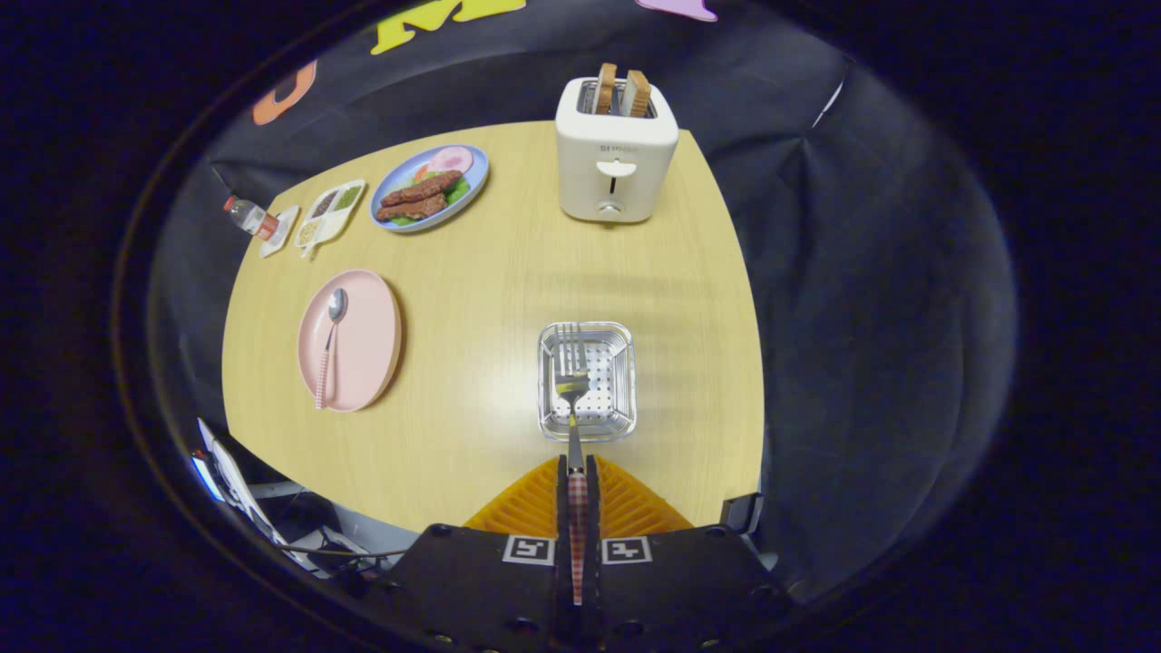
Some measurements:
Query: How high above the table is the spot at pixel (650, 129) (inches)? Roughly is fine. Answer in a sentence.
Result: Its height is 7 inches.
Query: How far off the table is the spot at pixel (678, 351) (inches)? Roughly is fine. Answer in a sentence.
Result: Its height is 0 inches.
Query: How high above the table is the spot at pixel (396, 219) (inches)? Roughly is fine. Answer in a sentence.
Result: Its height is 1 inch.
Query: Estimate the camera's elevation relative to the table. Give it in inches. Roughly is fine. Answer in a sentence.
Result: It's 13 inches up.
